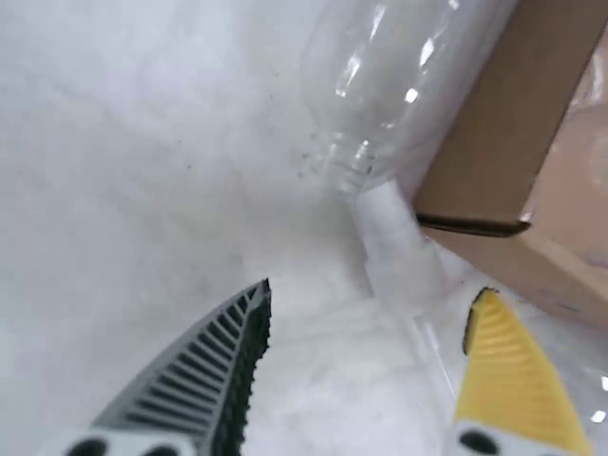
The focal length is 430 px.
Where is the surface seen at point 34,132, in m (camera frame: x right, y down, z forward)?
(-0.078, -0.028, 0.124)

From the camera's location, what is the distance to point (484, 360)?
0.334 ft

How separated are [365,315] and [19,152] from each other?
0.120 metres

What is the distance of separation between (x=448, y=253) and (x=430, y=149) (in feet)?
0.131

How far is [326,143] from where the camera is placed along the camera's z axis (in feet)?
0.491

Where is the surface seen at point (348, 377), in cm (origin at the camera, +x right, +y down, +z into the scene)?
(1.5, 5.3, 15.2)

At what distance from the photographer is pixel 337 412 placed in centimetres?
15.1

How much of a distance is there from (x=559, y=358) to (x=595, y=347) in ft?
0.056

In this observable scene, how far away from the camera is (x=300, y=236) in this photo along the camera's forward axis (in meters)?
0.147

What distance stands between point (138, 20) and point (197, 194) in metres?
0.056

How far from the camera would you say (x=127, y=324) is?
0.428 ft

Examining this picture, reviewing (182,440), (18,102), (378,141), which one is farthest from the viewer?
(378,141)

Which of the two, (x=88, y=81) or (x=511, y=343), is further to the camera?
(x=88, y=81)

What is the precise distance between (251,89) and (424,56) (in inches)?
2.65

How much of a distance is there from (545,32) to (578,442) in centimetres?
11.7

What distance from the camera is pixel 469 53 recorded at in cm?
16.7

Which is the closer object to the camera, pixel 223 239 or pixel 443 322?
pixel 223 239

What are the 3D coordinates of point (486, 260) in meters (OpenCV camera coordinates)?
(0.060, 0.011, 0.141)

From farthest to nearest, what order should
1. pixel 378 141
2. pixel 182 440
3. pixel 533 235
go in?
pixel 378 141 → pixel 533 235 → pixel 182 440

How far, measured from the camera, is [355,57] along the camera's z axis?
15.2cm

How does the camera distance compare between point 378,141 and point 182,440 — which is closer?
point 182,440

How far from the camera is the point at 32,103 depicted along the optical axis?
0.406 ft

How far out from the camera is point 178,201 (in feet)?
0.443
